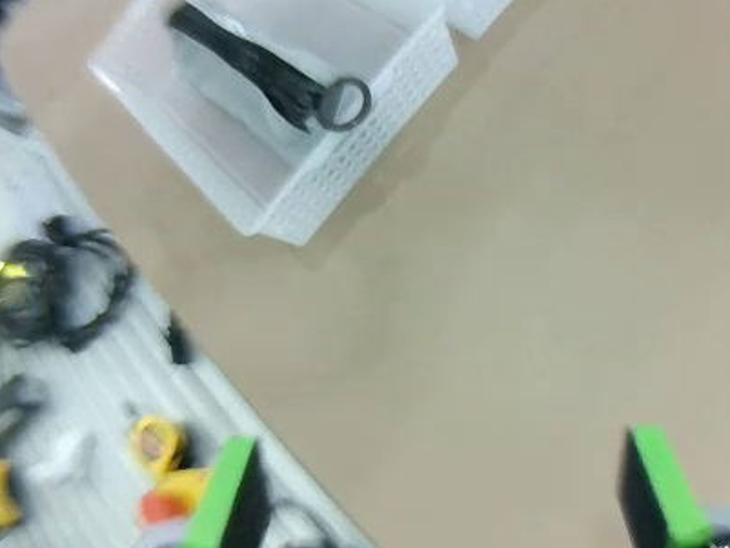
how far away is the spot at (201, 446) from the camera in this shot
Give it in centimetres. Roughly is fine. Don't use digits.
sixty-seven centimetres
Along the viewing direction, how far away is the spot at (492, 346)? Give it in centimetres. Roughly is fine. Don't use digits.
forty-three centimetres
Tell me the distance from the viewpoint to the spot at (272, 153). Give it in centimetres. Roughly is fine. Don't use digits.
fifty-five centimetres
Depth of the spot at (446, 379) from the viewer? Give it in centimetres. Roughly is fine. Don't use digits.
forty-four centimetres
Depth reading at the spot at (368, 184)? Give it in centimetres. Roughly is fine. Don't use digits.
fifty centimetres
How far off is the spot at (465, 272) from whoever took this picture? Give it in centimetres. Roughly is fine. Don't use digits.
forty-five centimetres
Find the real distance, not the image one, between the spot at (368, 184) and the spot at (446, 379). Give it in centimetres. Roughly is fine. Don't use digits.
sixteen centimetres
